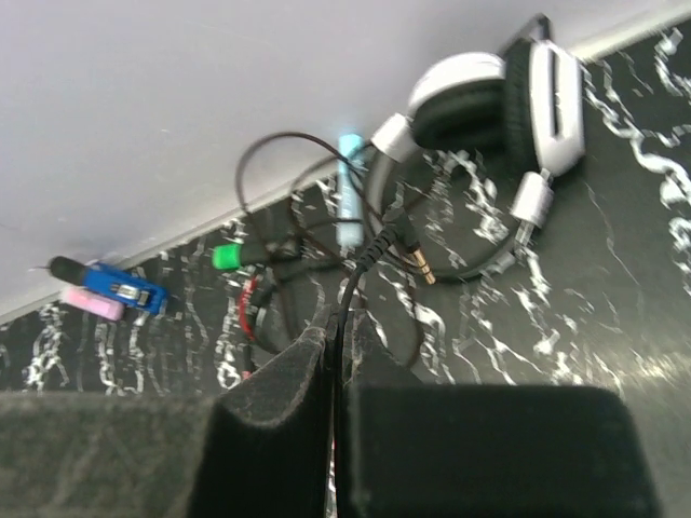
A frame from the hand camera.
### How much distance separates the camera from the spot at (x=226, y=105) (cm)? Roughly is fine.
approximately 43 cm

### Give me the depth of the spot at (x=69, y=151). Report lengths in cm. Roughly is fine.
approximately 45 cm

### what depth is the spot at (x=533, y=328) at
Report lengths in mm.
approximately 365 mm

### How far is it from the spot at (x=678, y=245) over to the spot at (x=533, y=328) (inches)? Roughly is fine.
approximately 5 in

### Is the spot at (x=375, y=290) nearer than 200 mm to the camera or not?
no

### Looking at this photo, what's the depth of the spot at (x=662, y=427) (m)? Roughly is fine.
approximately 0.31 m

